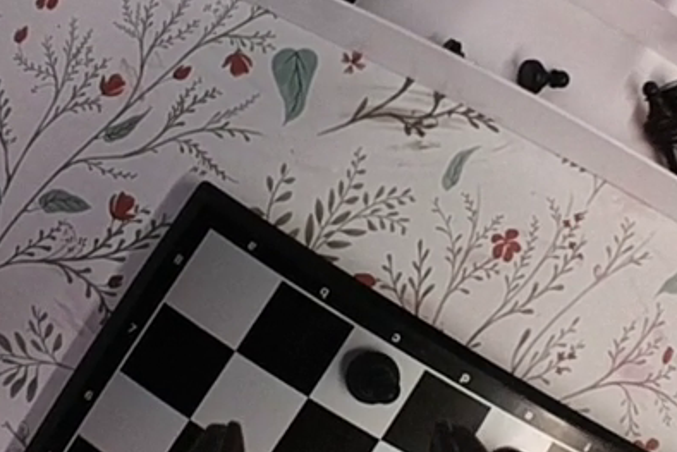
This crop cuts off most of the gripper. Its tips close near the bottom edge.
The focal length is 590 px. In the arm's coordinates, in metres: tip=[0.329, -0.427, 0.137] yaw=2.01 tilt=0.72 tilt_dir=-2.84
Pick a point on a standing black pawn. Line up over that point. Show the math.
Standing black pawn: at (372, 375)
Where the gripper would land: (305, 377)
Error right in the image ≈ 0.025 m
Error up in the image ≈ 0.001 m
Image right, in the arm's axes = (cos(yaw), sin(yaw)) = (cos(2.01), sin(2.01)) = (-0.425, 0.905)
Image up, in the arm's axes = (-sin(yaw), cos(yaw)) = (-0.905, -0.425)
Move = error right × image right + error up × image up = 0.025 × (-0.425, 0.905) + 0.001 × (-0.905, -0.425) = (-0.012, 0.022) m
New position = tip + move = (0.329, -0.427) + (-0.012, 0.022) = (0.317, -0.405) m
Length of the move = √((-0.012)² + 0.022²) = 0.025 m
Lined up to begin with (within 0.02 m)? 0.025 ≥ 0.02, so no
